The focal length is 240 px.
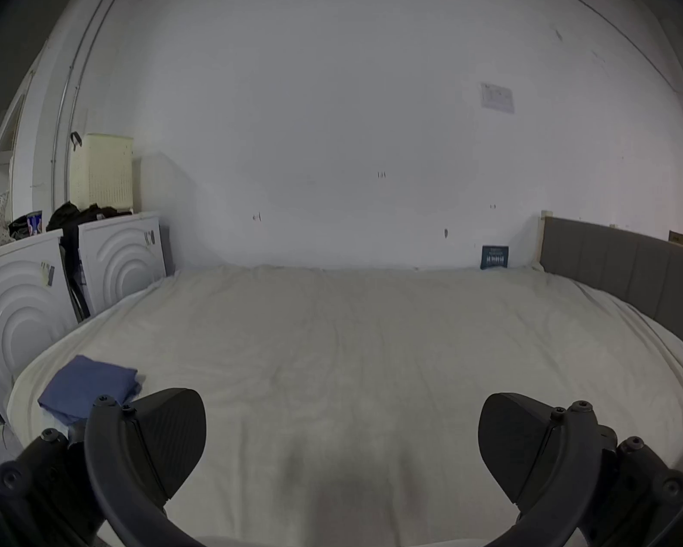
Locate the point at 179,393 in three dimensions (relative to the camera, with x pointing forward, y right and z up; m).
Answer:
(0.067, -0.057, -0.042)

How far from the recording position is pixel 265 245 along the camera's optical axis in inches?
49.27

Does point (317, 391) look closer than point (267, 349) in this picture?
Yes

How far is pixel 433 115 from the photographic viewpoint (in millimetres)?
1012

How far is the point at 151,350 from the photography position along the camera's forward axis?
1.496 ft

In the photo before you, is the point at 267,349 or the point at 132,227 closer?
the point at 267,349

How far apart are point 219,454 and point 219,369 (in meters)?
0.20

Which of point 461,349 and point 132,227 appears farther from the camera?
point 132,227

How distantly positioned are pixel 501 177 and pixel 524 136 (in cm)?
32.2

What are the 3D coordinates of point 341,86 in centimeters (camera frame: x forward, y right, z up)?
(100.1, -0.3, 93.4)

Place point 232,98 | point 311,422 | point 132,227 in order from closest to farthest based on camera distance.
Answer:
point 311,422 < point 132,227 < point 232,98

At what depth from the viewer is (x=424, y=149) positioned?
3.499 ft

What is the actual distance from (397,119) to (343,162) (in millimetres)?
354

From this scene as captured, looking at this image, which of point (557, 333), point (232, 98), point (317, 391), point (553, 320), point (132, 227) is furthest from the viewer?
point (232, 98)

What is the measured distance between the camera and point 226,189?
118.4cm

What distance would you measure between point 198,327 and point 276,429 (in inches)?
16.03

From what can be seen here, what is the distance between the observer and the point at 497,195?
1.09 m

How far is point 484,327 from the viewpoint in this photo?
1.863 ft

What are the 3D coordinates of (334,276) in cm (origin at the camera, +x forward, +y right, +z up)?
(104.6, -3.1, -1.2)

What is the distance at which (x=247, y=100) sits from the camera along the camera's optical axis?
1037 millimetres

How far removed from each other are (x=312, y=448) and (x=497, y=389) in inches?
13.06

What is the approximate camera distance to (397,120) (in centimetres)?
103.6

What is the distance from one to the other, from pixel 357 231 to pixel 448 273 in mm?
481
